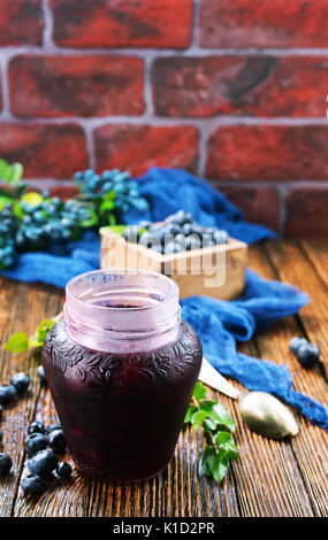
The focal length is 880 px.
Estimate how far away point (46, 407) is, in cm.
61.0
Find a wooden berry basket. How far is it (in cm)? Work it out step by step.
Pixel: (183, 264)
Endpoints: (101, 251), (244, 276)
Apparent size = √((244 - 101)² + (276 - 251)²) = 145 px
Physical size ≈ 12.7 cm
Distance from the camera = focal length × physical size / apparent size = 880 × 12.7 / 145 = 77.1 cm
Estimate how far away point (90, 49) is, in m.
0.94
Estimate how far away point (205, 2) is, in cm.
93.0
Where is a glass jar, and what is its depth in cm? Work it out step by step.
Pixel: (121, 371)
Endpoints: (121, 481), (123, 270)
Apparent size = √((123 - 121)² + (481 - 270)²) = 211 px
Physical size ≈ 12.7 cm
Distance from the camera = focal length × physical size / apparent size = 880 × 12.7 / 211 = 53.0 cm
